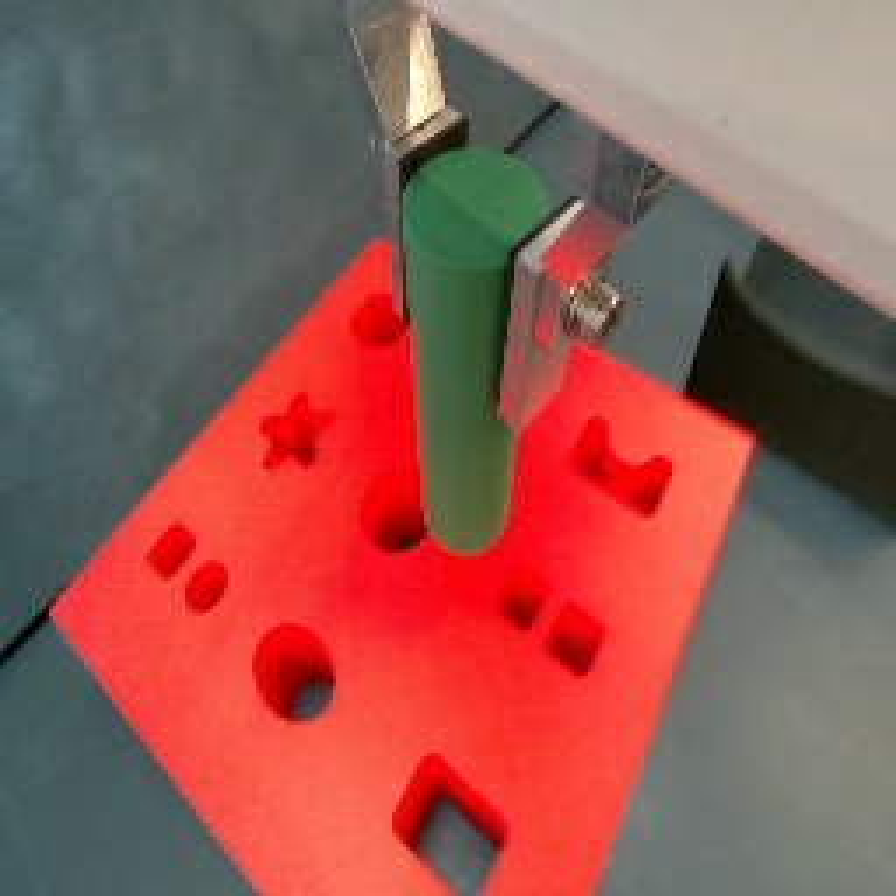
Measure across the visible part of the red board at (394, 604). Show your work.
True span ~ 23.0 cm
Edge pixels: (160, 487), (648, 732)
Span in the image = sqrt((648 - 160)**2 + (732 - 487)**2) = 546 px
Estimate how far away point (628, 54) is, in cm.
6.8
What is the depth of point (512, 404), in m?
0.131
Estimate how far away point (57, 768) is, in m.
0.256
